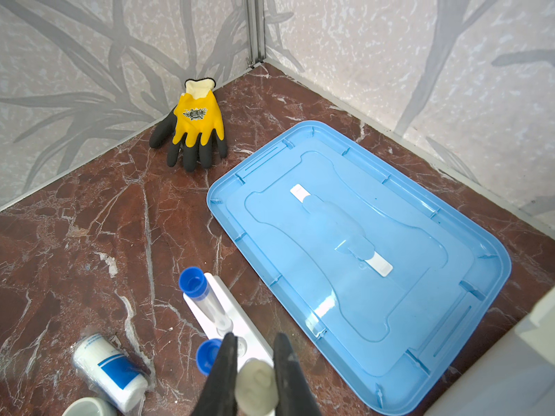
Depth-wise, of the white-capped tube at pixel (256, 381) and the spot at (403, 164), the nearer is the white-capped tube at pixel (256, 381).
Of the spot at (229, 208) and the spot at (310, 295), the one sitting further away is the spot at (229, 208).
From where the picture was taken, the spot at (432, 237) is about 0.328 meters away.
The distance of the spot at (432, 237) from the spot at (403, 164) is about 0.122 meters.
